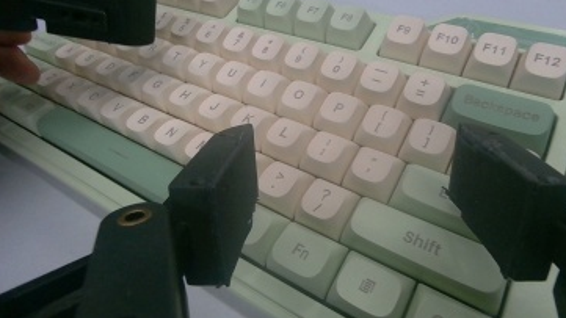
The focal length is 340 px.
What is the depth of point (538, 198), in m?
0.07
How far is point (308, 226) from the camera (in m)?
0.12
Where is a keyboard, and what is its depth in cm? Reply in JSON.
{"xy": [355, 83], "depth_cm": 14.4}
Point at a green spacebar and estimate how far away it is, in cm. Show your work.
Position in the image: (129, 162)
Opposite edges: (98, 169), (116, 133)
Size in the image = √((116 − 98)² + (169 − 133)²) = 40 px
Physical size ≈ 1.8 cm
Distance = focal length × physical size / size in the image = 340 × 1.8 / 40 = 15.3 cm
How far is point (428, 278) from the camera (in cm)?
10.1
